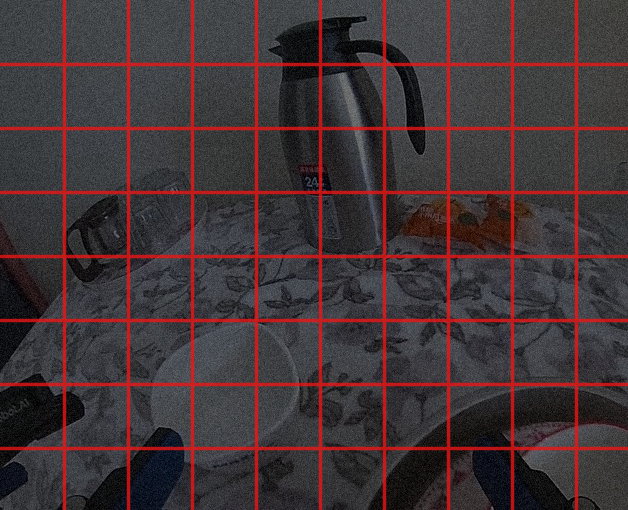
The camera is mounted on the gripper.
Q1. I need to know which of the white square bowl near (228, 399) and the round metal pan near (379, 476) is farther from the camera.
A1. white square bowl

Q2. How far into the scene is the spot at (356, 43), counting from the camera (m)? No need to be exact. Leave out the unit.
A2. 0.31

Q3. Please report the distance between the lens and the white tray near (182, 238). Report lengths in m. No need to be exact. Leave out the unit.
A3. 0.55

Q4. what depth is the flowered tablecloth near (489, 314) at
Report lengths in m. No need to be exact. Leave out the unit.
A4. 0.29

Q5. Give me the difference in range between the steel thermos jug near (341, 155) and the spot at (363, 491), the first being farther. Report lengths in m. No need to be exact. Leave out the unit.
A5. 0.22

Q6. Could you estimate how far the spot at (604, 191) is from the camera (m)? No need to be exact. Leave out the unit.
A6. 0.41

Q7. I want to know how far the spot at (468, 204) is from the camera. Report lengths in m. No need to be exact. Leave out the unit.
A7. 0.39

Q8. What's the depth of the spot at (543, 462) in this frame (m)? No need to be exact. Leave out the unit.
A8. 0.11

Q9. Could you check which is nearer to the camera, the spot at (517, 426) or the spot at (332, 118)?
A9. spot at (517, 426)

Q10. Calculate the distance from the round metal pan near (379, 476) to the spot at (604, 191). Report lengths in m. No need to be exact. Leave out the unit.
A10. 0.55

